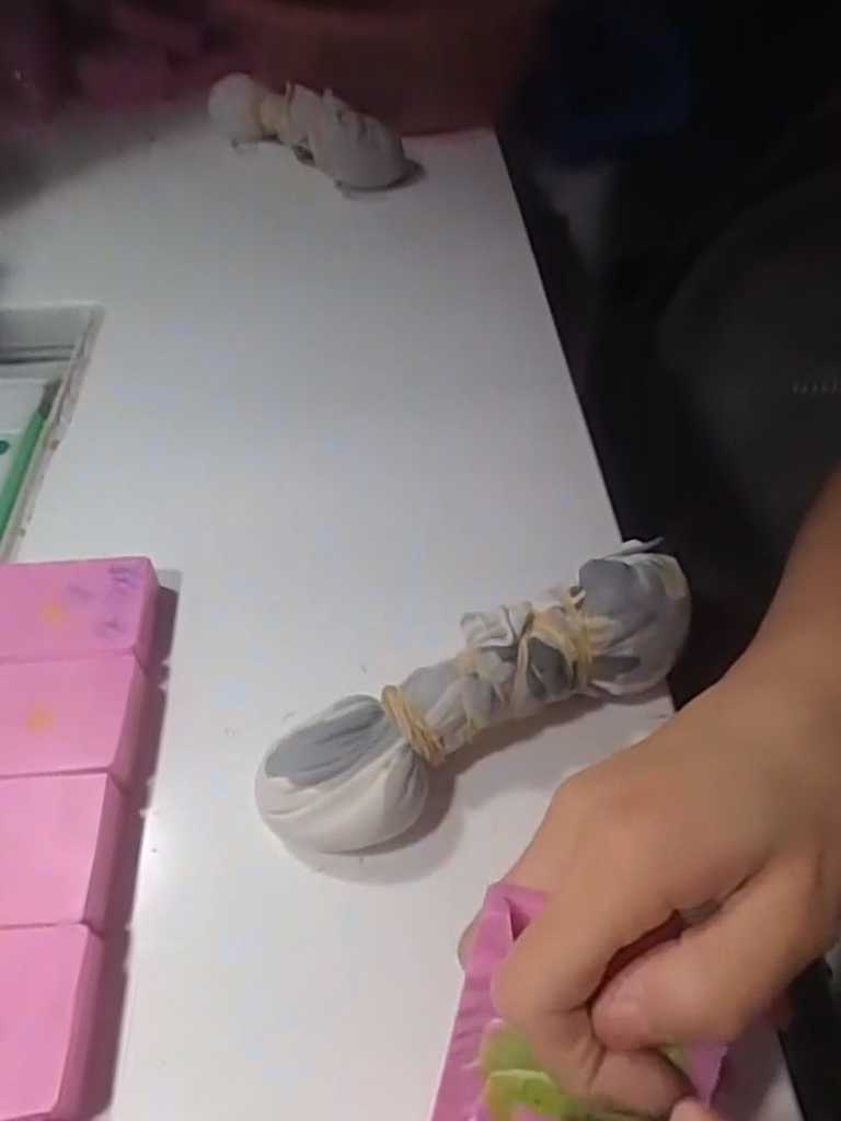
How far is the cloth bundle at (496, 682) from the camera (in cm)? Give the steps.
Endpoints: (264, 822), (685, 576)
Real size: about 16.2 cm
Apparent size = sqrt((685 - 264)^2 + (822 - 576)^2) = 488 px
Focal length: about 780 px
Distance = focal length * real size / apparent size = 780 * 16.2 / 488 = 25.9 cm
